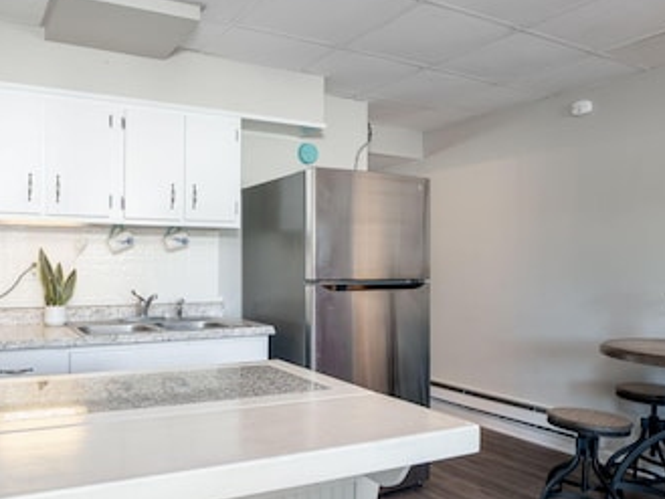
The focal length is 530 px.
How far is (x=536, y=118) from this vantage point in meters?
4.37

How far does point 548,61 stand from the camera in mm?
3570

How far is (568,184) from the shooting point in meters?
4.15

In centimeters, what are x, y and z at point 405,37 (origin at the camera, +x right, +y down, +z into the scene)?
(37, -117, 309)

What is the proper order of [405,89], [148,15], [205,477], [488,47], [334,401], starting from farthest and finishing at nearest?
[405,89], [488,47], [148,15], [334,401], [205,477]

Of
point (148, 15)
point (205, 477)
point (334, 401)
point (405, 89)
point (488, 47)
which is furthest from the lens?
point (405, 89)

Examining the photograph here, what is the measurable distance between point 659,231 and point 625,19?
135 cm

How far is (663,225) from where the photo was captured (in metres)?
3.65

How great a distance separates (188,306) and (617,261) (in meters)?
2.84

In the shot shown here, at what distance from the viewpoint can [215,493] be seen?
2.71ft

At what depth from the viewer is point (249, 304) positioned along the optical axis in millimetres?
3473

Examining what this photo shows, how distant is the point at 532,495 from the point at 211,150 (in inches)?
108

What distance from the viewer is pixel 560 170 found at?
13.8ft

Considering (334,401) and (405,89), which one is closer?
(334,401)

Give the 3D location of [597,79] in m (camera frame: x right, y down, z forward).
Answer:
(1.74, -1.14, 3.97)

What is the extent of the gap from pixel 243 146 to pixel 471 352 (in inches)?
102

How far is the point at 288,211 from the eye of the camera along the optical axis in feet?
10.2

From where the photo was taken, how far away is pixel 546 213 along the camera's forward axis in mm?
4263

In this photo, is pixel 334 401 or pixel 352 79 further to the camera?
pixel 352 79

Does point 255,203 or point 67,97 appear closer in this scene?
point 67,97

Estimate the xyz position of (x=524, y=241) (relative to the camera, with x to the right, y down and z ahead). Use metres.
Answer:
(1.43, -0.05, 4.38)

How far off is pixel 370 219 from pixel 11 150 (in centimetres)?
202

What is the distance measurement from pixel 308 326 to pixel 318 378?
1.39 m
